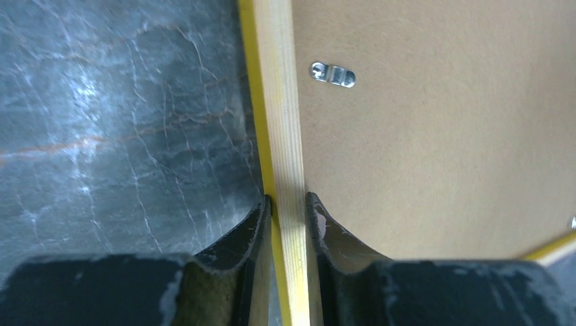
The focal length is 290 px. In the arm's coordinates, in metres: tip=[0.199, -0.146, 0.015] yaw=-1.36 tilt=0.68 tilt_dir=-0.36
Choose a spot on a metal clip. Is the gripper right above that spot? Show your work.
Metal clip: at (325, 73)
Where the gripper would land: (288, 200)
Offset right in the image ≈ 0.020 m
Offset up in the image ≈ 0.061 m
Image right, in the arm's axes = (cos(yaw), sin(yaw)) = (cos(-1.36), sin(-1.36)) = (0.209, -0.978)
Image up, in the arm's axes = (-sin(yaw), cos(yaw)) = (0.978, 0.209)
Move = offset right * image right + offset up * image up = 0.020 * (0.209, -0.978) + 0.061 * (0.978, 0.209) = (0.064, -0.007) m
Target = tip + move = (0.199, -0.146) + (0.064, -0.007) = (0.263, -0.153) m
Length of the move = sqrt(0.064^2 + (-0.007)^2) = 0.064 m
Lined up (within 0.02 m)? 0.064 >= 0.02, so no
